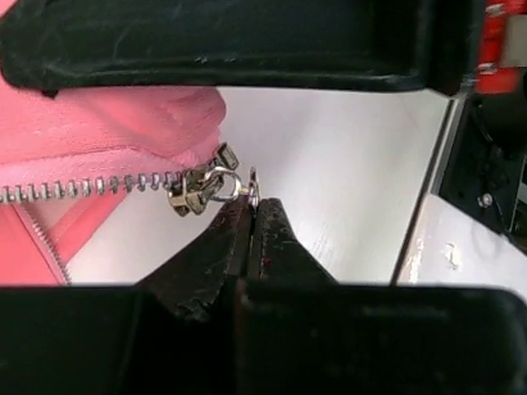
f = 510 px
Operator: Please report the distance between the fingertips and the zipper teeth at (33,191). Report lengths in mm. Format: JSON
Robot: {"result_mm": 67}
